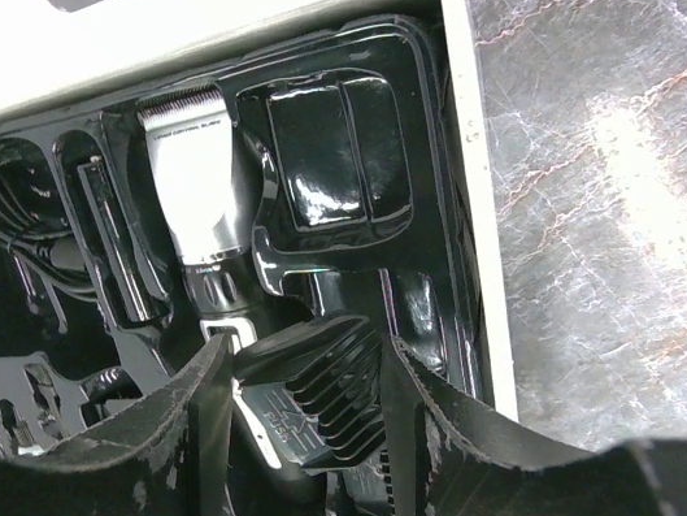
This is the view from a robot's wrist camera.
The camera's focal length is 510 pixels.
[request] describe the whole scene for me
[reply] A dark gripper is holding a black guard comb over a glossy black molded tray set in a white box. A silver and black hair clipper lies in the tray, with a coiled black cable and other small items in the slots to the left. The box sits on a grey marbled surface.
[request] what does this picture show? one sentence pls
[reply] A gripper holding a black guard comb above an open hair clipper kit in a black molded tray.
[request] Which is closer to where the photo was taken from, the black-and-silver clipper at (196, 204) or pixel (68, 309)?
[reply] The black-and-silver clipper at (196, 204)
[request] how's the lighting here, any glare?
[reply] It's well lit, with bright glare on the marbled surface and shiny reflections on the black plastic.
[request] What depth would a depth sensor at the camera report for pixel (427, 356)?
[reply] 175 mm
